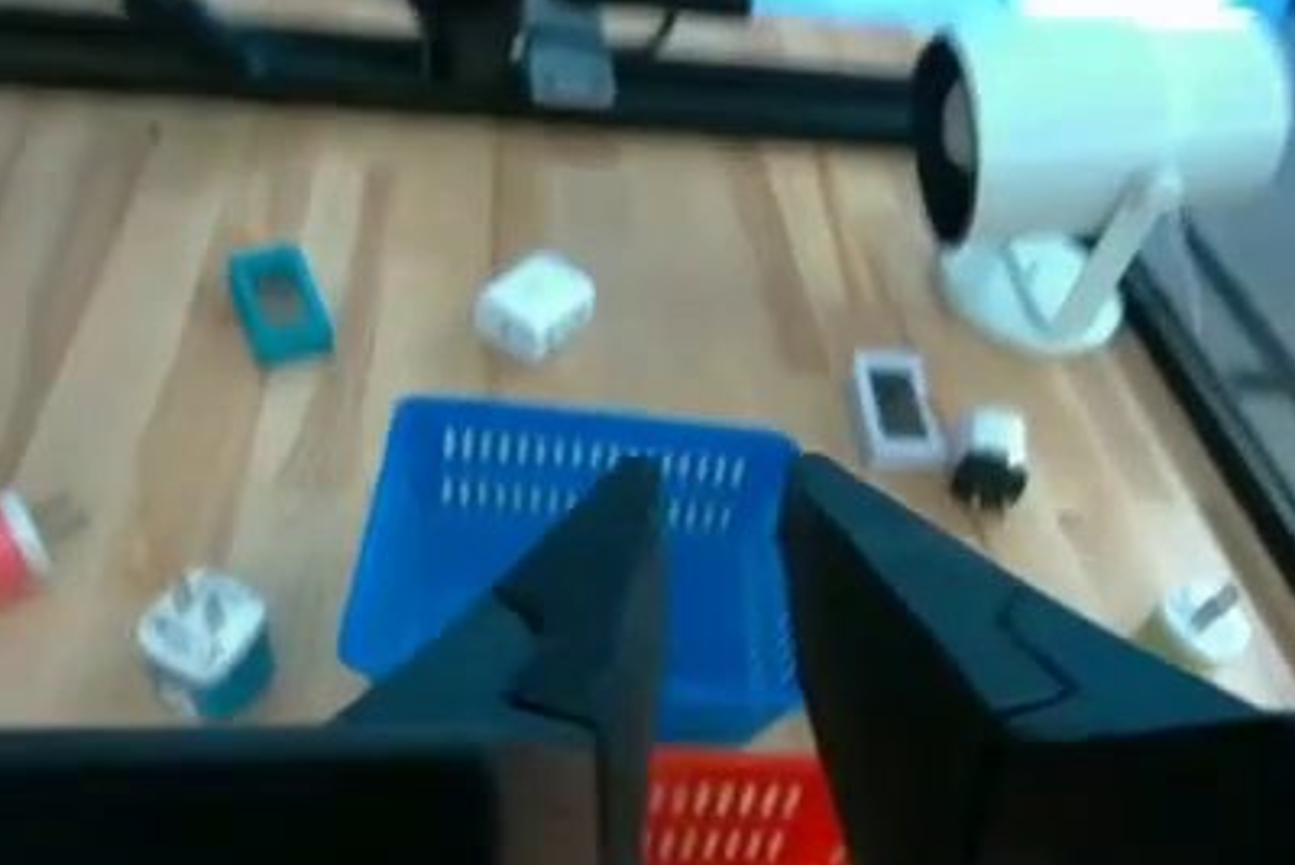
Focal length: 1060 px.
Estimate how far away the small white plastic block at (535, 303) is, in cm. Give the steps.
True size ≈ 5.5 cm
Edge pixels: (494, 345), (574, 265)
Size in the image = √((574 − 494)² + (345 − 265)²) = 113 px
Depth = focal length × true size ÷ size in the image = 1060 × 5.5 ÷ 113 = 51.6 cm
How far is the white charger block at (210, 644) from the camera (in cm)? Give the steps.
True size ≈ 3.8 cm
Edge pixels: (139, 653), (267, 637)
Size in the image = √((267 − 139)² + (653 − 637)²) = 129 px
Depth = focal length × true size ÷ size in the image = 1060 × 3.8 ÷ 129 = 31.2 cm
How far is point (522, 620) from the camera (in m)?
0.070
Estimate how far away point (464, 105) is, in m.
0.635
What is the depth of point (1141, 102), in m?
0.477
